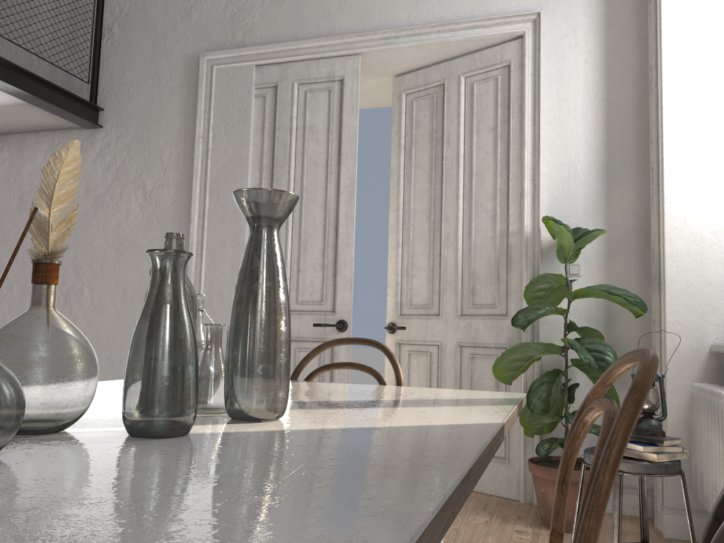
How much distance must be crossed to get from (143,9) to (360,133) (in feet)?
131

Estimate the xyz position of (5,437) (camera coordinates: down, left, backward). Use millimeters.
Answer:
(172, 382, -672)

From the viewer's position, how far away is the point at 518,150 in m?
3.84

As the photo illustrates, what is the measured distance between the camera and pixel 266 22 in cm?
445

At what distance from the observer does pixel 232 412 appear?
3.34 ft

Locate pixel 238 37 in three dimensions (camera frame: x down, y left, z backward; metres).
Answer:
(-1.73, 0.89, -4.51)

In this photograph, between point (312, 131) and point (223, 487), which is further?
point (312, 131)

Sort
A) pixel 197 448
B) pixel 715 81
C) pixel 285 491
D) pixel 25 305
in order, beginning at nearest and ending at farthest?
1. pixel 285 491
2. pixel 197 448
3. pixel 715 81
4. pixel 25 305

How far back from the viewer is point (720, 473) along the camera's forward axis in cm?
239

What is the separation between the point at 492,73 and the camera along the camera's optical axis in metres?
4.04

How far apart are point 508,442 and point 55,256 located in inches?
128

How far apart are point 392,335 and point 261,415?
3.36 meters

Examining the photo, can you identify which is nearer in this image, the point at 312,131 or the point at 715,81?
the point at 715,81

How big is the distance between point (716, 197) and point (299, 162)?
252 cm

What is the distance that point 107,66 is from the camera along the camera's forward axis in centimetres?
485

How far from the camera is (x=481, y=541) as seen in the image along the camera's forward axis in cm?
288

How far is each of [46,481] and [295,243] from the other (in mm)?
3698

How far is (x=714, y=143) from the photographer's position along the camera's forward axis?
3.16 metres

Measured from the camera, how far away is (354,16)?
4.25 metres

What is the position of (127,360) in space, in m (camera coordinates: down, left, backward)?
(0.11, 0.32, -0.85)

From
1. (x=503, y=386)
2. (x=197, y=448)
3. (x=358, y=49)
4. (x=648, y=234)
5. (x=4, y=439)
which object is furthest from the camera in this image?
(x=358, y=49)

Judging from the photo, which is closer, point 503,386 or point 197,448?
point 197,448

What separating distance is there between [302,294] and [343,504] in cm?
369
